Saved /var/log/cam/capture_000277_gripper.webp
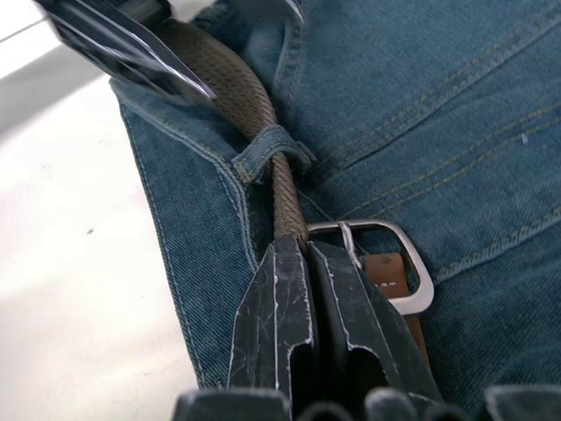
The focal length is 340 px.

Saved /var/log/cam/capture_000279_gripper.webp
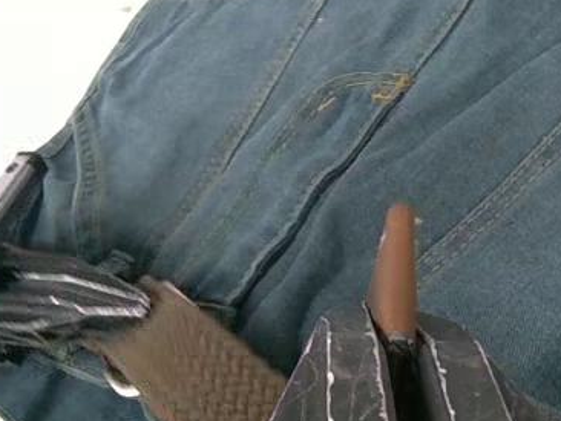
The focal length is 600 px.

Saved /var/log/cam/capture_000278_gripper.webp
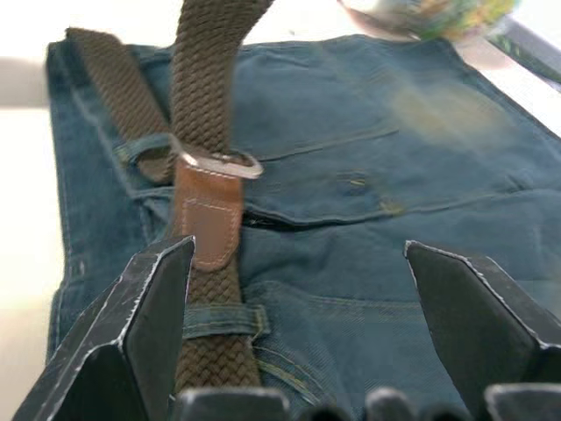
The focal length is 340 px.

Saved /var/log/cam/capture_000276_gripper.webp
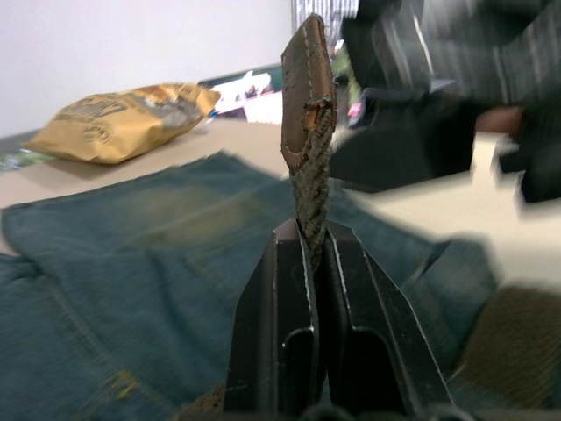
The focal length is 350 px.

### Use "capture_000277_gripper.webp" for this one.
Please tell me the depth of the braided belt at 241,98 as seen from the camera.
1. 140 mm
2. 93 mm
1. 140 mm

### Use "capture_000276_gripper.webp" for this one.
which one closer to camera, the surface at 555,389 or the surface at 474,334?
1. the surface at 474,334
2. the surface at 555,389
2. the surface at 555,389

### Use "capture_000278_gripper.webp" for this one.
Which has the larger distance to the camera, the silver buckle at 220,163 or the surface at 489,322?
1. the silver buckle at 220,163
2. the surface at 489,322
1. the silver buckle at 220,163

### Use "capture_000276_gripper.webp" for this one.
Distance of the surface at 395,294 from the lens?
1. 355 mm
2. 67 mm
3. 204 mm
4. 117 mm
2. 67 mm

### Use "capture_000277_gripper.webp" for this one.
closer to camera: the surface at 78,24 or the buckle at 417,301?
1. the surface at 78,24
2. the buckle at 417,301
2. the buckle at 417,301

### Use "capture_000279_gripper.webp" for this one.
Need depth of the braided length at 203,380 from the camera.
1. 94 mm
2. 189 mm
2. 189 mm

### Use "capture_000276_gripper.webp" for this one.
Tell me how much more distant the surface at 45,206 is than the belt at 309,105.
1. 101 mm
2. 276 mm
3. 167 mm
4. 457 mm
2. 276 mm

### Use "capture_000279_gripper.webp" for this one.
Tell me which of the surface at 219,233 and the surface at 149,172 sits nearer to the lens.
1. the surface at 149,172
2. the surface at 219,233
2. the surface at 219,233

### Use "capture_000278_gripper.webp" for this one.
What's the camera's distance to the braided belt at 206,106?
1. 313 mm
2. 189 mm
2. 189 mm

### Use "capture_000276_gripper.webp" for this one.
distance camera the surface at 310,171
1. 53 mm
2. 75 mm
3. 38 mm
2. 75 mm

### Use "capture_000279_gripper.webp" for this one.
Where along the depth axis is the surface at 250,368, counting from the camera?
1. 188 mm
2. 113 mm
1. 188 mm

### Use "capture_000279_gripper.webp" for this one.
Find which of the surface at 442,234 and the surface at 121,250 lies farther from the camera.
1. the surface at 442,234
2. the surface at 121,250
2. the surface at 121,250

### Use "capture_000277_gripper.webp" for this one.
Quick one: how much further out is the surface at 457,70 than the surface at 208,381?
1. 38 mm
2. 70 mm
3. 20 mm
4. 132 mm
1. 38 mm

